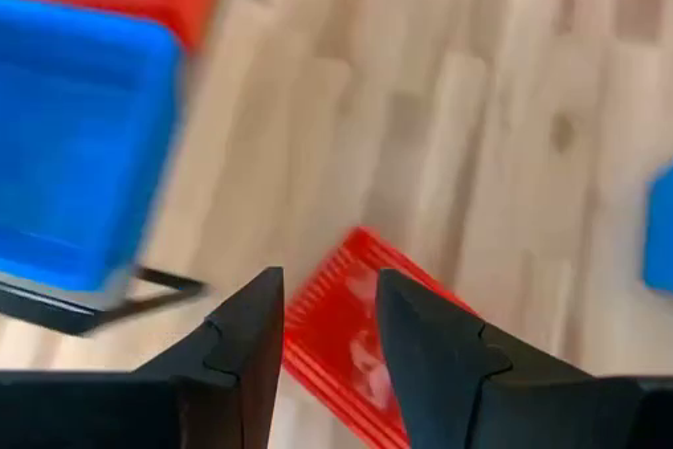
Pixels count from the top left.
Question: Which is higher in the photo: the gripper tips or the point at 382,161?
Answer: the point at 382,161

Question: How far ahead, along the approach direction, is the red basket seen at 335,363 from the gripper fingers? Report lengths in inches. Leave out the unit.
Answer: 7.4

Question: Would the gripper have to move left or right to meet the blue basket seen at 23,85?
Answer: left

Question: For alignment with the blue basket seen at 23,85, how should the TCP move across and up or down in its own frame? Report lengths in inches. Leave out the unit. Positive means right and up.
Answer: (-6.8, 1.6)

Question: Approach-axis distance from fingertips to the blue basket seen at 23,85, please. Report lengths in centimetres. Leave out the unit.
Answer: 16.5

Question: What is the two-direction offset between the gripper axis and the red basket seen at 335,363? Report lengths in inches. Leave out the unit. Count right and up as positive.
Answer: (0.8, -6.9)

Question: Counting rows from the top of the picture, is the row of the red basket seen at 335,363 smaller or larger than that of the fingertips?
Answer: larger

